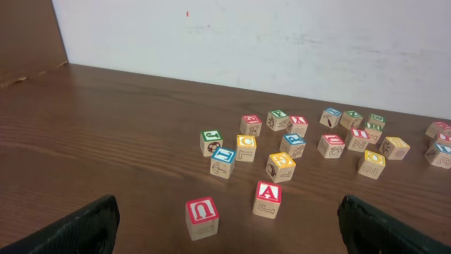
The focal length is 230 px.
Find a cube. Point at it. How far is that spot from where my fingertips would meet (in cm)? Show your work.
Where the fingertips would meet: at (224, 208), depth ≈ 9.5 cm
Cube: at (201, 212), depth ≈ 24.8 cm
Ahead = object depth - fingertip depth = 24.8 - 9.5 = 15.3 cm
Right of the fingertips ≈ -2.7 cm
Down from the fingertips ≈ 5.8 cm
Straight-line distance = √(ahead² + right² + down²) = √(15.3² + (-2.7)² + 5.8²) = 16.6 cm
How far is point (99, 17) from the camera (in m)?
0.582
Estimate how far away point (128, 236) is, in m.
0.248
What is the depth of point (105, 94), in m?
0.515
